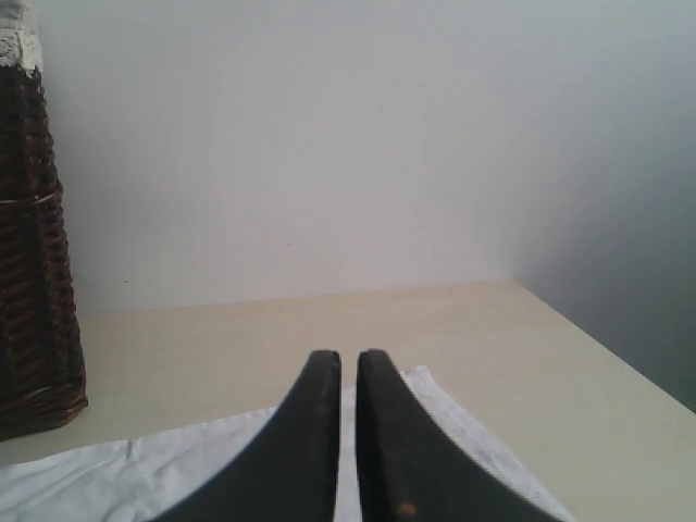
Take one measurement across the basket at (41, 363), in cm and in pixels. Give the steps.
Physical span ≈ 29.4 cm
Opposite edges: (43, 96), (43, 430)
Span in the image = 430 − 96 = 334 px
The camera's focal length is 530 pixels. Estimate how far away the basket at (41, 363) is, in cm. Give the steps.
Distance from the camera = focal length × physical span / span in the image = 530 × 29.4 / 334 = 46.7 cm
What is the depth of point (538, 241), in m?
0.815
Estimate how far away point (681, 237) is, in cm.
86.3
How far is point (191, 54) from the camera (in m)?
0.620
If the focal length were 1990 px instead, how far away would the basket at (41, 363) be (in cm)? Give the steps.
Distance from the camera = focal length × physical span / span in the image = 1990 × 29.4 / 334 = 175.2 cm
